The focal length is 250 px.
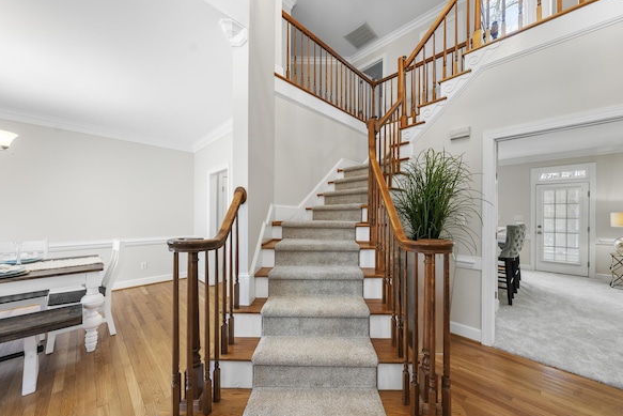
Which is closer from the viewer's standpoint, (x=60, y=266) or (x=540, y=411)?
(x=540, y=411)

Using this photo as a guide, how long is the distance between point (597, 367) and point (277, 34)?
4399 mm

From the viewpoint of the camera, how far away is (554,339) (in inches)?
91.6

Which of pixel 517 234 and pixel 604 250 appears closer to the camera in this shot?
pixel 517 234

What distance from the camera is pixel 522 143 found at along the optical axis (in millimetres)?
4352

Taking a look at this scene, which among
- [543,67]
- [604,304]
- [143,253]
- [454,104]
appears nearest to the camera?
[543,67]

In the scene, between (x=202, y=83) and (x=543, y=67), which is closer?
(x=543, y=67)

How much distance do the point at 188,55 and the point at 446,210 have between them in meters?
2.82

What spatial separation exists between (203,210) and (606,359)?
5.52 metres

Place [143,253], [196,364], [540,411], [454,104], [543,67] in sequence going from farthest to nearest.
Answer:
[143,253] > [454,104] > [543,67] > [540,411] > [196,364]

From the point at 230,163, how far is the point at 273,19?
219 centimetres

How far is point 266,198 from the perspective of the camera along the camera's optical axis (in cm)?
233

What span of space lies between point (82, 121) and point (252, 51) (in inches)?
145

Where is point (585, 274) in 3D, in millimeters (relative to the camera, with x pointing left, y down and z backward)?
(-5560, 1352, -4868)

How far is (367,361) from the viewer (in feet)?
4.51

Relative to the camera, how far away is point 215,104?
136 inches

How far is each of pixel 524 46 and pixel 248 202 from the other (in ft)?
8.99

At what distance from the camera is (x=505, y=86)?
2.29 m

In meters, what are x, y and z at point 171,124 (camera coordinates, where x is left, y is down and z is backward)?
(2.29, -1.36, -4.12)

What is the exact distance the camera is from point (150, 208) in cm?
467

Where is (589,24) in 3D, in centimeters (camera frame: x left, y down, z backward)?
(-213, -140, -189)

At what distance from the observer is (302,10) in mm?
4292

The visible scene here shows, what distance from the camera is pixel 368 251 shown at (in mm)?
2106
